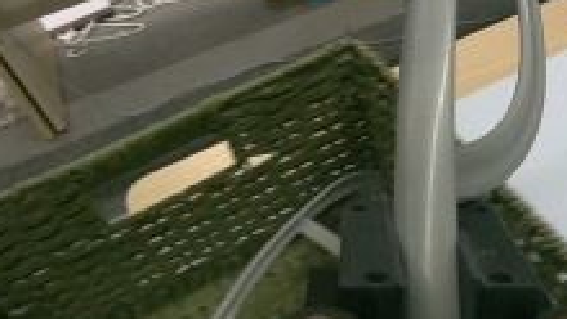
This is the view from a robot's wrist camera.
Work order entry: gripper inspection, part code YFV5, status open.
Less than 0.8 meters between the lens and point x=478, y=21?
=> No
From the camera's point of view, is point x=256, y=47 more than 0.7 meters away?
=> Yes
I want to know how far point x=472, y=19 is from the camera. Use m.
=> 1.57 meters
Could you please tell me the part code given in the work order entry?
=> The part code in the work order entry is YFV5.
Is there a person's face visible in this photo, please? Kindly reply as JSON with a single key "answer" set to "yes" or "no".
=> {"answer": "no"}
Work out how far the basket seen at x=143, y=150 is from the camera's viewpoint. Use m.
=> 0.32 meters
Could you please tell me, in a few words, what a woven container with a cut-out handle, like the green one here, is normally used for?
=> Storing or carrying items
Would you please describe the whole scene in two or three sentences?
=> A dark green woven basket with an opening in its side fills much of the view, tilted at an angle. In front of it on the right are grey, curved, glossy parts and a dark block-like fixture, probably belonging to the gripper. Behind are a grey floor, some pale cables in the upper left and a light wood-coloured surface.
